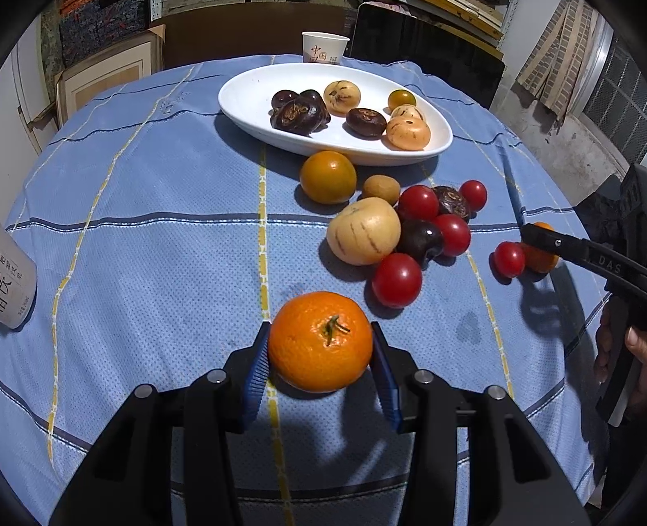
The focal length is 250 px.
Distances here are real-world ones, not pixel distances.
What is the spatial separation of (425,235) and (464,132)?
313 millimetres

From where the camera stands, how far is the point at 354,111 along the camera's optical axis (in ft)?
0.703

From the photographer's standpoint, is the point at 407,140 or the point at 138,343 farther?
the point at 407,140

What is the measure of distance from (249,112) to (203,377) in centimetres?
25.0

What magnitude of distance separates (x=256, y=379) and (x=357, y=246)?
0.079 metres

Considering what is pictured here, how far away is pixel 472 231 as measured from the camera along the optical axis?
0.195 metres

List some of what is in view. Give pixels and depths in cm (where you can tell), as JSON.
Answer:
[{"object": "red tomato", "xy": [509, 259], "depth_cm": 16.3}, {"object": "pale striped melon", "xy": [363, 231], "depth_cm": 12.5}, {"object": "paper cup", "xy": [325, 46]}, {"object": "white oval plate", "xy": [249, 94], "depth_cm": 23.9}, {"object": "mandarin", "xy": [315, 353], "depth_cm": 8.9}, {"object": "white bottle", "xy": [13, 283]}]

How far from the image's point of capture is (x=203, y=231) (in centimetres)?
15.0

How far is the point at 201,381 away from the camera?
7.0cm

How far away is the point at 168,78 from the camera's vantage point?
307mm

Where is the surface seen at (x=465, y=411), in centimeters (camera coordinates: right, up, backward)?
(4.7, -4.8, -6.2)

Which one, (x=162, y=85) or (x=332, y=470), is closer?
(x=332, y=470)

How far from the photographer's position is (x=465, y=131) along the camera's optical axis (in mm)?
322

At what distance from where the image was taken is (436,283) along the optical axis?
0.159m

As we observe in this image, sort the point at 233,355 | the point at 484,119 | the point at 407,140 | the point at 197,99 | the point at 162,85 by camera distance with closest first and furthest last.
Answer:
the point at 233,355
the point at 407,140
the point at 197,99
the point at 162,85
the point at 484,119

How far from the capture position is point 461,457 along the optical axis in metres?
0.097

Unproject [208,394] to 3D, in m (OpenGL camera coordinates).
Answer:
(-0.035, -0.040, -0.064)

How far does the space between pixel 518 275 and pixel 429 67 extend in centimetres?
201.2
